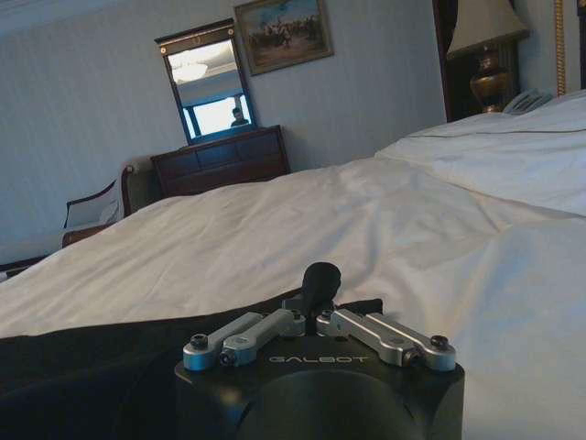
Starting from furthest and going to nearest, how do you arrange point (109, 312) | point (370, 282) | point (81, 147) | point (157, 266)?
1. point (81, 147)
2. point (157, 266)
3. point (109, 312)
4. point (370, 282)

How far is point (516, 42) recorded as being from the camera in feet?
7.103

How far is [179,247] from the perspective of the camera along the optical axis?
29.84 inches

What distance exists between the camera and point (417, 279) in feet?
1.346

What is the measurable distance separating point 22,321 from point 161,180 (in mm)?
2731

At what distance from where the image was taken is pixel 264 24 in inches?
128.41

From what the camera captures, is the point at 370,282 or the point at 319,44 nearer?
the point at 370,282

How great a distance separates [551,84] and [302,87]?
202.0 centimetres

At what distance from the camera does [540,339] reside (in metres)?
0.275

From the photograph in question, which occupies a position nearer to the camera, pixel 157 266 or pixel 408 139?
pixel 157 266

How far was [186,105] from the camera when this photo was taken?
3427mm

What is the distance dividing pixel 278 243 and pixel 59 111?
3808mm

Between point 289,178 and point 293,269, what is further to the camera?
point 289,178

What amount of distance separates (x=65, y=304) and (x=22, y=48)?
3.927 m

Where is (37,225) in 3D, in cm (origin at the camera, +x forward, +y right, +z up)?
(377.7, -267.7, -1.6)

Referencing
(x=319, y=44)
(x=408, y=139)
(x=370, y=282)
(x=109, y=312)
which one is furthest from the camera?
(x=319, y=44)

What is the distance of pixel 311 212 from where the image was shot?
79.8 cm

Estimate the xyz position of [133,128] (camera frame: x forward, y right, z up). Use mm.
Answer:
(3515, -1535, 932)

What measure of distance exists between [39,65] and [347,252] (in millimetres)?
4076

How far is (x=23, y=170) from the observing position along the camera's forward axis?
364.6 centimetres

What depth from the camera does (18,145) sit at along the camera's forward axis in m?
3.585

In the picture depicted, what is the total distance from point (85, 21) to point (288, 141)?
2175 millimetres

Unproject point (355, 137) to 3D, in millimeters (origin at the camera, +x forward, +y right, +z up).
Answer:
(3496, 648, 842)
